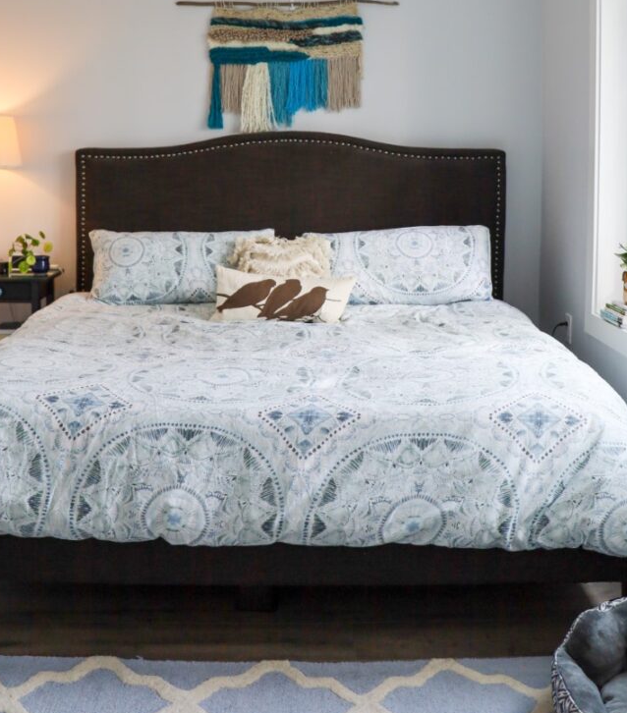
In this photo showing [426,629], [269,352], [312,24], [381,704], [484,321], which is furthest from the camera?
[312,24]

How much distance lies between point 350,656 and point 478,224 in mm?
2555

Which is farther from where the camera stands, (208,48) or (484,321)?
(208,48)

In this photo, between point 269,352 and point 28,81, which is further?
point 28,81

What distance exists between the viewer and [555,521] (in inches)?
88.7

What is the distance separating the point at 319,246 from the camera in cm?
397

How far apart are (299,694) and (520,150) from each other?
3.03m

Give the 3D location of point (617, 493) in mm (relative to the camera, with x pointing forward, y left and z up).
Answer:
(2244, -704, -317)

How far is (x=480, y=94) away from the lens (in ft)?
14.4

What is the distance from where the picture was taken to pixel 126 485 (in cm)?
225

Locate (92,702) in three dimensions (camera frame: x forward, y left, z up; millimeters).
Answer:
(2082, 475, -745)

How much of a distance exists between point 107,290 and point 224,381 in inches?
62.3

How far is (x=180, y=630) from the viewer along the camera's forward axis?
244cm

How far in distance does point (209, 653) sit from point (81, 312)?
1726 millimetres

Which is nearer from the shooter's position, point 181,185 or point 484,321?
point 484,321

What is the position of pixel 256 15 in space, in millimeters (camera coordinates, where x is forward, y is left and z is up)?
(4349, 255, 1539)

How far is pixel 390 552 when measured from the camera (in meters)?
2.31

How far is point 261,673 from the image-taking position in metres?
2.22

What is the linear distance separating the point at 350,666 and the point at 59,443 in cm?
86

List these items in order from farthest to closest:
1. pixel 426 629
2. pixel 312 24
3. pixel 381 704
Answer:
pixel 312 24 → pixel 426 629 → pixel 381 704

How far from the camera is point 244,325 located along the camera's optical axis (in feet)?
11.1

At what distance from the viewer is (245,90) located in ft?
14.4

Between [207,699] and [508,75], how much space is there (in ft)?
10.7
